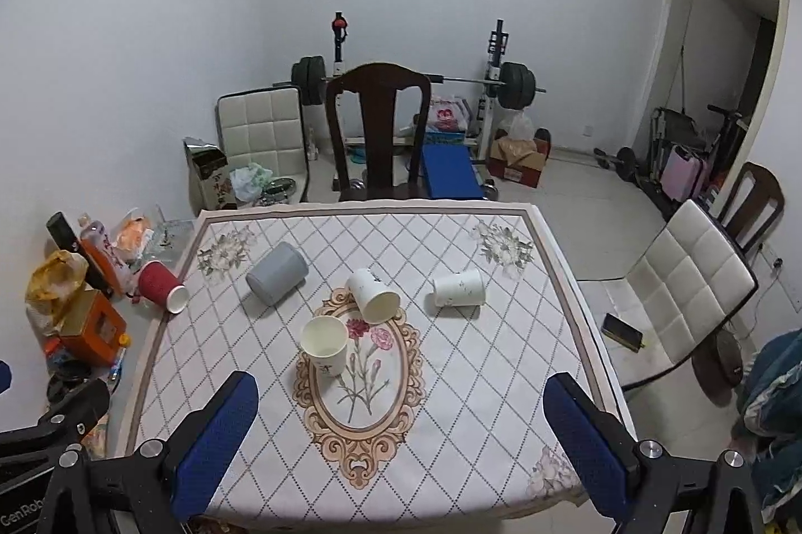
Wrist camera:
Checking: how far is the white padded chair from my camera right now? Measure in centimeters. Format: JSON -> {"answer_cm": 83.4}
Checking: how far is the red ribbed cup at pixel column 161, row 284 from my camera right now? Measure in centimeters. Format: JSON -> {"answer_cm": 58.9}
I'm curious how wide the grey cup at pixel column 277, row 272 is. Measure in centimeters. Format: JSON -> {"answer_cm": 12.0}
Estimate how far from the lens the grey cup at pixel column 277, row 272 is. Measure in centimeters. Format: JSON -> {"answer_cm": 61.9}
